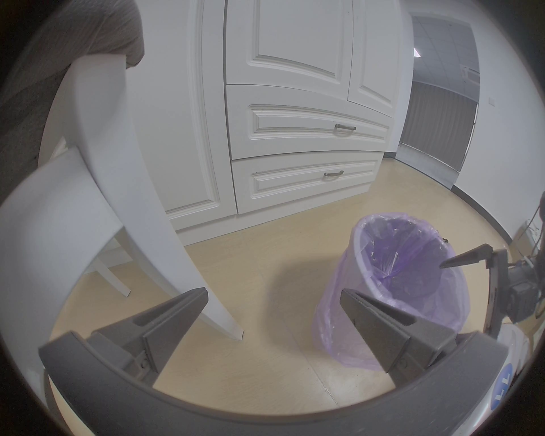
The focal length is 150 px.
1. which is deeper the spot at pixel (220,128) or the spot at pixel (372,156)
the spot at pixel (372,156)
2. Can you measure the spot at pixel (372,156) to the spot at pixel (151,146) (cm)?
approx. 85.6 cm
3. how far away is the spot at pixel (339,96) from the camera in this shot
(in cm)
approx. 36.2 cm
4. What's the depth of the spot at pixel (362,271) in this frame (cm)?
approx. 14.6 cm
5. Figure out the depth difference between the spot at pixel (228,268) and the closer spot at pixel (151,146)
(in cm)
approx. 16.2 cm
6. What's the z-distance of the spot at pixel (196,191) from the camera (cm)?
approx. 36.8 cm
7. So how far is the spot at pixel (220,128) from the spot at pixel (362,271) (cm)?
approx. 38.6 cm
